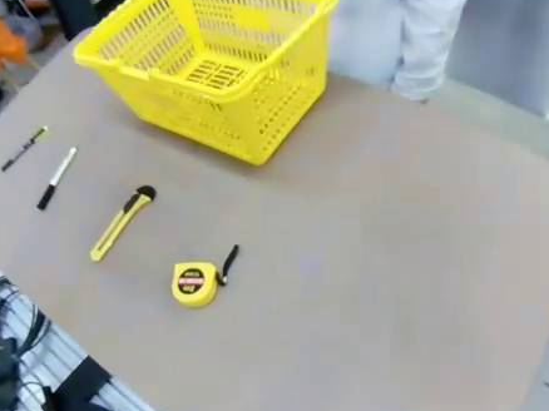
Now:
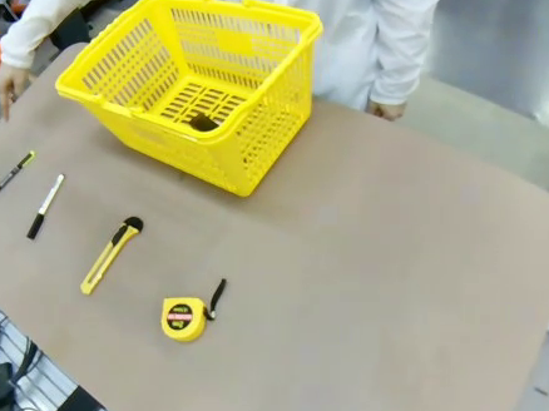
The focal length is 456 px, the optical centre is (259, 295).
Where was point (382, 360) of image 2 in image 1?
[398, 325]
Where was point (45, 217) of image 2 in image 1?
[56, 188]
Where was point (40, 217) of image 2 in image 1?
[51, 188]
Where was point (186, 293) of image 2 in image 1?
[197, 258]
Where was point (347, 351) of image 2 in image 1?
[362, 316]
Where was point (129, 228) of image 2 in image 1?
[142, 196]
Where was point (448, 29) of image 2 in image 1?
[459, 28]
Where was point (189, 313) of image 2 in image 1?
[201, 278]
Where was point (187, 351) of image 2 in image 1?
[197, 316]
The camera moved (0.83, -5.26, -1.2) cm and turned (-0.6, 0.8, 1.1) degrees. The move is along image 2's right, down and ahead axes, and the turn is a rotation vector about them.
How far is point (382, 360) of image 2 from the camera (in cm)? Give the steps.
In image 1: (398, 325)
Lens distortion: small
Corrected for the turn = (398, 325) rotated by (0.6, -0.8, -1.1) degrees = (391, 317)
Parallax in y = 317 - 360 = -43 px
Pixels from centre = 317 - 295 = 22 px
Depth = (focal length · move down - pixels from centre · move ahead) / parallax = (456 · (-5.26) - 22 · (-1.2)) / (-43) = (-2398.56 - (-26.4)) / (-43) = -2372.16 / (-43) = 55.2 cm
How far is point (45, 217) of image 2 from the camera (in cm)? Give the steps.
In image 1: (56, 188)
Lens distortion: too large to triangulate
Depth ≈ 76.4 cm
